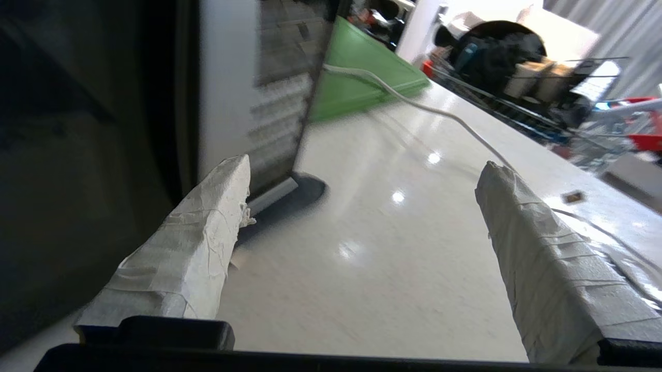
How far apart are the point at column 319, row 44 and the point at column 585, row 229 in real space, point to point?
19.5 in.
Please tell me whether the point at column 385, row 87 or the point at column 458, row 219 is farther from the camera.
The point at column 385, row 87.
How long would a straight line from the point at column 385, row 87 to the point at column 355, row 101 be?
3.2 in.
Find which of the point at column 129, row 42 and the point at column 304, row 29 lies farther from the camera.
The point at column 304, row 29.
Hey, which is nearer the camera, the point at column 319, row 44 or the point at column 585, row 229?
The point at column 319, row 44.
